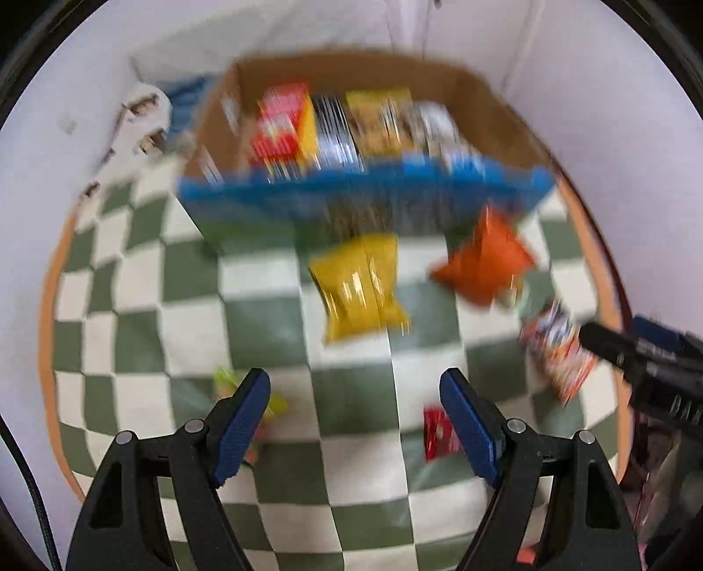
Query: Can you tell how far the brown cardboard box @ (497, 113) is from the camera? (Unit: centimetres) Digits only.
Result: 24.6
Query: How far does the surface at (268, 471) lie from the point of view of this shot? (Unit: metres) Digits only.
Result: 0.214
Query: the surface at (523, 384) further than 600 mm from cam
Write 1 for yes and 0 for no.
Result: 0
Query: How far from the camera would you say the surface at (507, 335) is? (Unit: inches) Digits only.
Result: 10.2
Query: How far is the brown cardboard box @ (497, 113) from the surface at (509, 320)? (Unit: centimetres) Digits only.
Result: 25.9
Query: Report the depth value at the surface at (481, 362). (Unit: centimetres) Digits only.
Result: 25.1
